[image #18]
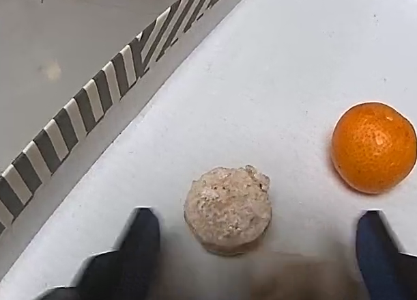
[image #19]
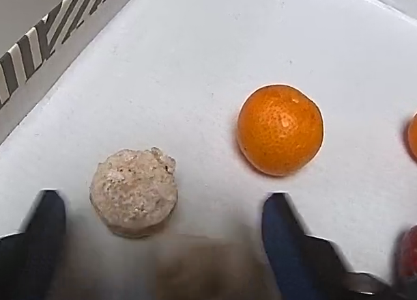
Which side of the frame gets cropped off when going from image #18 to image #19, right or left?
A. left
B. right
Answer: A
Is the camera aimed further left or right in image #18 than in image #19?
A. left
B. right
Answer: A
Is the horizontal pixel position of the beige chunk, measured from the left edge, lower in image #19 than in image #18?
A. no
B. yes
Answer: B
